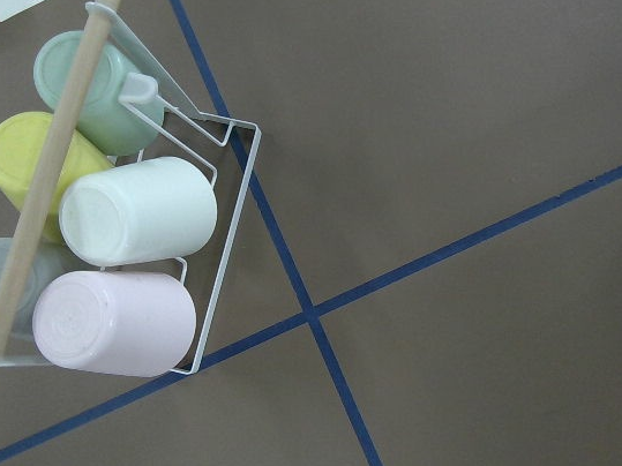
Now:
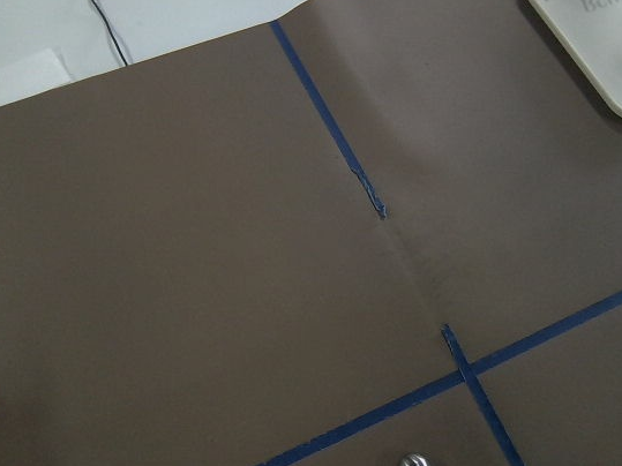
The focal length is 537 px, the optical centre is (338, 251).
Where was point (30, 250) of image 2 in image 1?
[324, 32]
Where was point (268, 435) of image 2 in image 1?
[558, 174]
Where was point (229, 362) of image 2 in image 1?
[515, 117]
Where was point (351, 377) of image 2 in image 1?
out of view
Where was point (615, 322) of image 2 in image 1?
out of view
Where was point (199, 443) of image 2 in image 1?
[499, 182]
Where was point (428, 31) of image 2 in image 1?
out of view
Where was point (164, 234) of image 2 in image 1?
[440, 10]
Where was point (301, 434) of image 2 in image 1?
[587, 173]
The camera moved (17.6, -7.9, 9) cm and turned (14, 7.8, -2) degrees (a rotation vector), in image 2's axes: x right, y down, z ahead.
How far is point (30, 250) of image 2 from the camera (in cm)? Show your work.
In image 1: (324, 32)
Lens distortion: small
Without the rotation = (324, 32) rotated by (-14, -7.8, 2) degrees = (258, 171)
Parallax in x = 258 − 30 = 228 px
Pixels from centre = 258 − 338 = -80 px
Depth = (focal length × move right − pixels from centre × move ahead) / parallax = (537 × 17.6 − (-80) × 9) / 228 = (9451.2 − (-720)) / 228 = 10171.2 / 228 = 44.6 cm
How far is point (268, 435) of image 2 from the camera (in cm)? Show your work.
In image 1: (558, 174)
Lens distortion: small
Without the rotation = (558, 174) rotated by (-14, -7.8, 2) degrees = (476, 313)
Parallax in x = 476 − 268 = 208 px
Pixels from centre = 476 − 338 = 138 px
Depth = (focal length × move right − pixels from centre × move ahead) / parallax = (537 × 17.6 − 138 × 9) / 208 = (9451.2 − 1242) / 208 = 8209.2 / 208 = 39.5 cm
